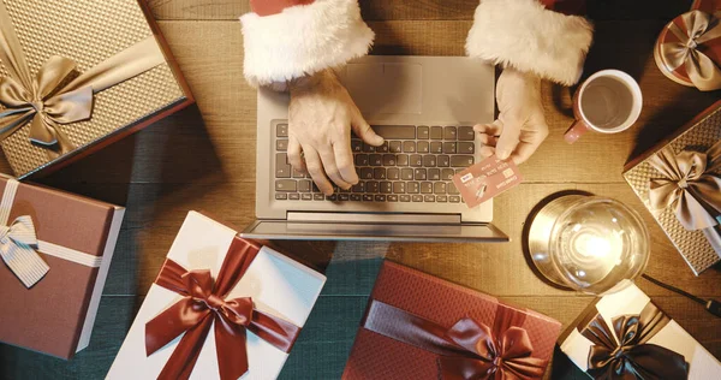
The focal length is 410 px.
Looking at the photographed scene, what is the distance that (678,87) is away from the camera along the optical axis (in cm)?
83

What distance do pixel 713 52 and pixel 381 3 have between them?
631 mm

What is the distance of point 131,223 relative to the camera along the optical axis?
32.8 inches

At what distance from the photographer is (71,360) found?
82cm

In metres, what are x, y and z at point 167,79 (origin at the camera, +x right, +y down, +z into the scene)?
(-0.33, -0.19, 0.71)

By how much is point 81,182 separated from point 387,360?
69 cm

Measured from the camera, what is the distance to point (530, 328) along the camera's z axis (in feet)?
2.53

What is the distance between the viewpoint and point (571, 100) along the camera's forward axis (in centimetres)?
83

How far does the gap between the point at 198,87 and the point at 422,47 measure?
45 centimetres

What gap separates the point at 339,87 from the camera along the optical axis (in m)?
0.73

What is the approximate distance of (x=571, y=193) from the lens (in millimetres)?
835

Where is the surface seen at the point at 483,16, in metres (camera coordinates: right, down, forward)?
(0.21, -0.29, 0.70)

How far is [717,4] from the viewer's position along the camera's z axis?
0.78 metres

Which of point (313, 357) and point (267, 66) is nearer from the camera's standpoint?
point (267, 66)

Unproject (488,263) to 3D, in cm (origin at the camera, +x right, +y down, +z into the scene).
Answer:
(26, 15, 84)

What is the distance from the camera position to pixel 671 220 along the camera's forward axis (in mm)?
790

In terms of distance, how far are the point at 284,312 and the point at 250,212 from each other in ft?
0.69

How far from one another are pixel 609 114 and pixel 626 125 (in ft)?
0.21

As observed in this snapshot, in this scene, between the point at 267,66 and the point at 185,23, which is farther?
the point at 185,23

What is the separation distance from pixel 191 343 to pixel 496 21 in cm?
76

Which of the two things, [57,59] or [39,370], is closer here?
[57,59]
